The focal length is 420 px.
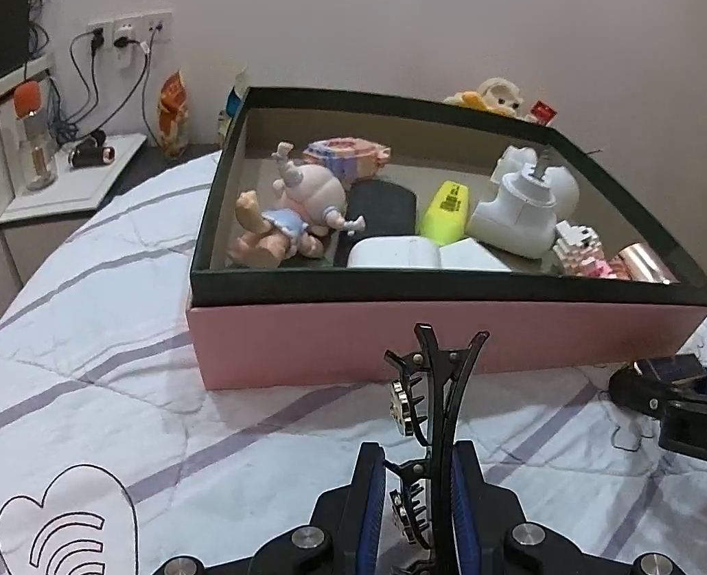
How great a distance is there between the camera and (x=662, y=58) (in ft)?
3.291

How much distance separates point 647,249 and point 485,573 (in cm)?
24.6

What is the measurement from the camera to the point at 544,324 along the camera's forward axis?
17.3 centimetres

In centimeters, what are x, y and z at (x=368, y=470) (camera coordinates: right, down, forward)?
(0.3, 4.4, 9.5)

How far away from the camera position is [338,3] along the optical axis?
3.006ft

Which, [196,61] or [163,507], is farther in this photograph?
[196,61]

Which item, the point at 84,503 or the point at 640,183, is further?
the point at 640,183

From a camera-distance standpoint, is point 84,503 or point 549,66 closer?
point 84,503

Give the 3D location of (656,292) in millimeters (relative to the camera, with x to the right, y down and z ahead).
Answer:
(153, -2, 176)

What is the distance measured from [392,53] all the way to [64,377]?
3.683 ft

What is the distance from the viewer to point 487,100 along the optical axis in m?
0.917

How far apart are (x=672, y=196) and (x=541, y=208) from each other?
1.726 meters

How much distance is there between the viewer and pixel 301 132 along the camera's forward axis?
0.329 meters

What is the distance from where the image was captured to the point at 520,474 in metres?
0.150

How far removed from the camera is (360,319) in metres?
0.152

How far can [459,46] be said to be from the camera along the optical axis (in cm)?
101.9

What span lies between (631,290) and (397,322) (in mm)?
117
